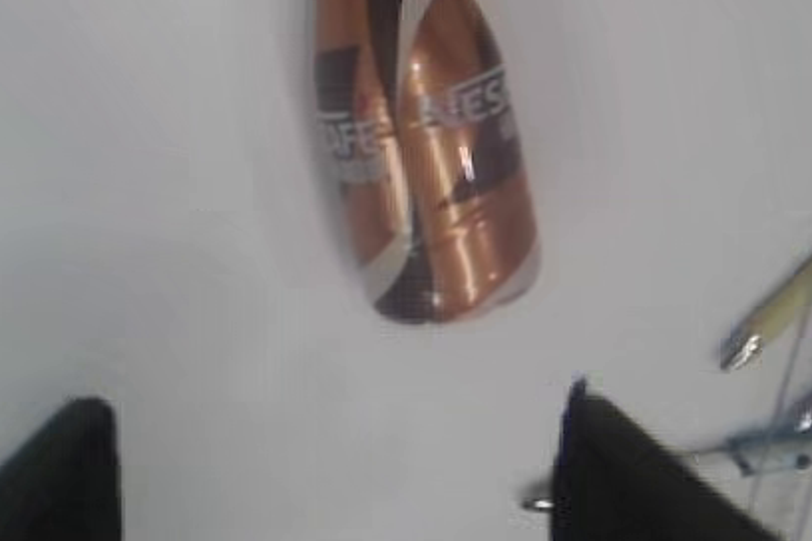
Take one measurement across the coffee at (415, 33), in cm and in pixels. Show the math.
Actual size ~ 5.0 cm
Edges: (313, 55), (485, 19)
Size in pixels = sqrt((485 - 313)**2 + (55 - 19)**2) = 176 px
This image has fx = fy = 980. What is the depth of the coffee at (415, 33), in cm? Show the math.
Depth = focal length * actual size / size in pixels = 980 * 5.0 / 176 = 27.8 cm
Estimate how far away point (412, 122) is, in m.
0.273
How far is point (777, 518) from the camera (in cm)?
40.3
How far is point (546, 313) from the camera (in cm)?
35.8
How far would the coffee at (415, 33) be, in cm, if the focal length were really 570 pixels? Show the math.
Depth = focal length * actual size / size in pixels = 570 * 5.0 / 176 = 16.2 cm
